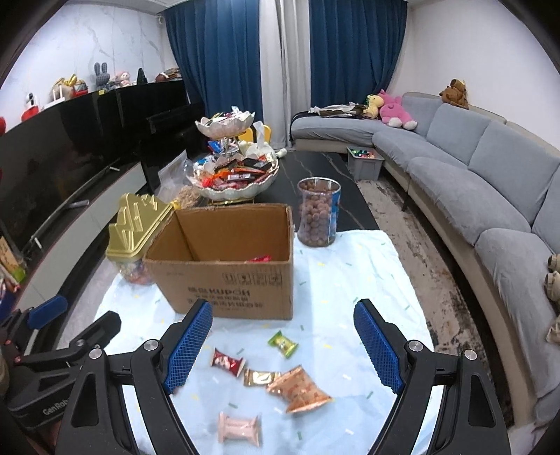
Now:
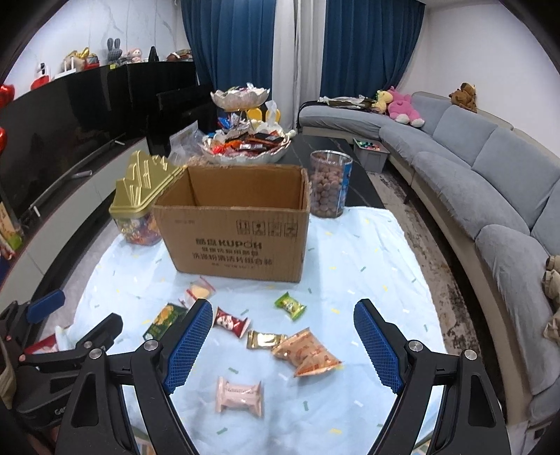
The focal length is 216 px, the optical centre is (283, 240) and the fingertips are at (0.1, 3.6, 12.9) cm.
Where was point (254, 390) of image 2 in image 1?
[251, 424]
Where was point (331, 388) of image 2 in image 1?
[323, 419]
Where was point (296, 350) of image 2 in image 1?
[287, 389]
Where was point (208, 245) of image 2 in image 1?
[200, 292]
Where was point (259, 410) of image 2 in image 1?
[257, 441]
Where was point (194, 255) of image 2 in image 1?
[188, 300]
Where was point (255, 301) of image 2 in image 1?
[250, 340]
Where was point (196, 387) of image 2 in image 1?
[201, 420]
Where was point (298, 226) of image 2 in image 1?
[282, 276]
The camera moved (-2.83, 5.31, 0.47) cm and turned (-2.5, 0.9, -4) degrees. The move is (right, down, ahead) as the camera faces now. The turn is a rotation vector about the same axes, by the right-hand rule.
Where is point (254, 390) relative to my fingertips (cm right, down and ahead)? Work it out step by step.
In image 1: (251, 424)
Lens distortion: too large to triangulate
Estimated depth ~ 21.5 cm
Right of the camera ~ -3.5 cm
Down from the camera ~ 18.2 cm
Offset = (right, down, depth) - fingertips = (-3.5, 18.2, 21.5) - (0.1, 3.6, 12.9) = (-3.6, 14.6, 8.6) cm
Between the fingers? no
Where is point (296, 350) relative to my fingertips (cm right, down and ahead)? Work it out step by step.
In image 1: (287, 389)
Lens distortion: too large to triangulate
Estimated depth ~ 25.1 cm
Right of the camera ~ 1.7 cm
Down from the camera ~ 14.1 cm
Offset = (right, down, depth) - fingertips = (1.7, 14.1, 25.1) - (0.1, 3.6, 12.9) = (1.6, 10.5, 12.2) cm
Between the fingers? no
